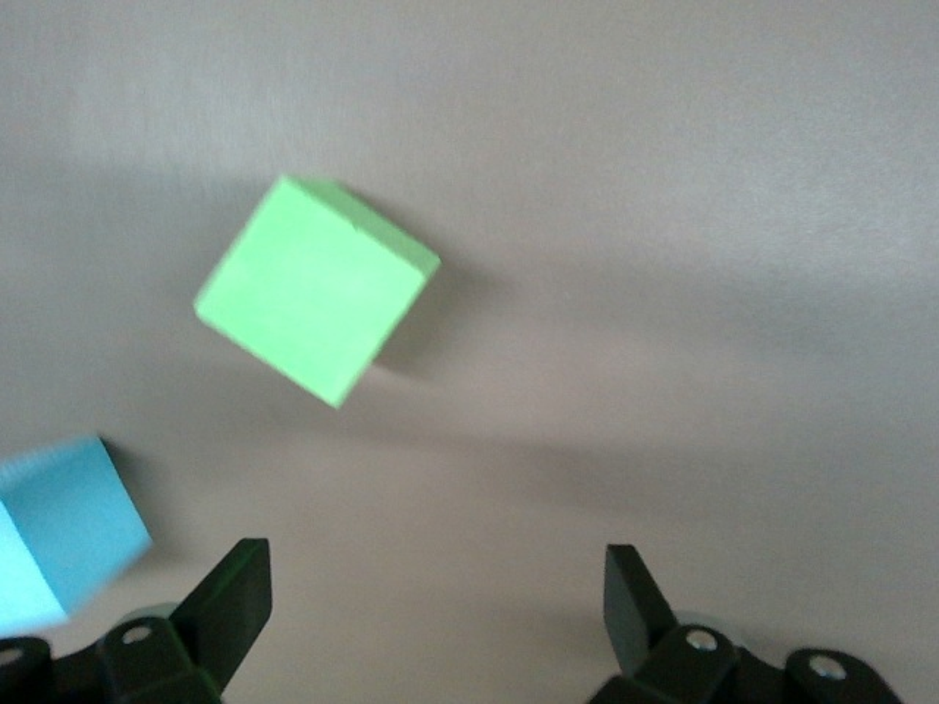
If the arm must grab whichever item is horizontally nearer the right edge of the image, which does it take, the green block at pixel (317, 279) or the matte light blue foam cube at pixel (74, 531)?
the green block

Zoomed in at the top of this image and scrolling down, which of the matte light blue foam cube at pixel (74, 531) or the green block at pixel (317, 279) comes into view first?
the green block

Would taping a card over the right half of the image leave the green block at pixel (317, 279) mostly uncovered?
yes

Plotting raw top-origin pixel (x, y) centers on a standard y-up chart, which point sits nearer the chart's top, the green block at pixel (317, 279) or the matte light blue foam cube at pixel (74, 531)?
the matte light blue foam cube

